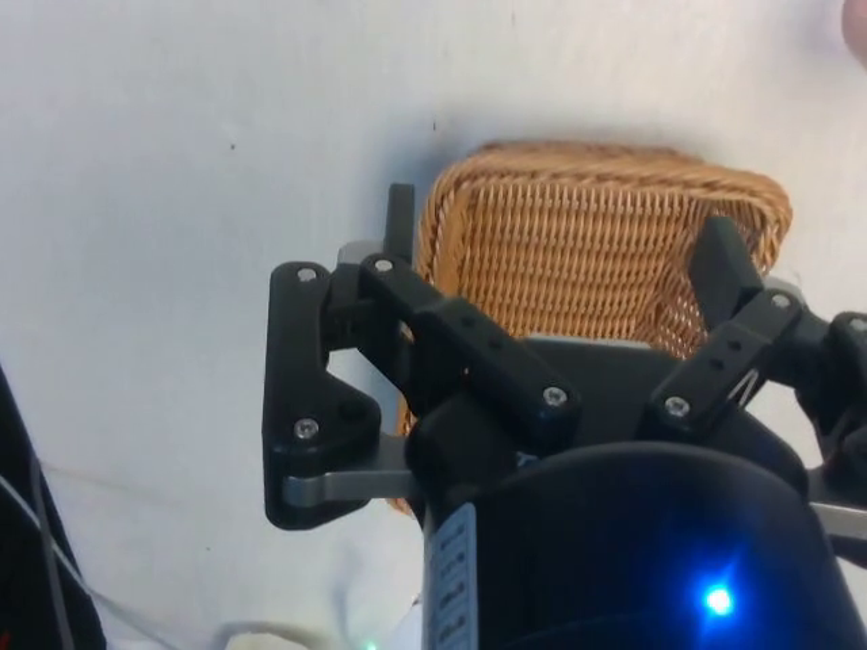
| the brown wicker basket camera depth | 49.3 cm |
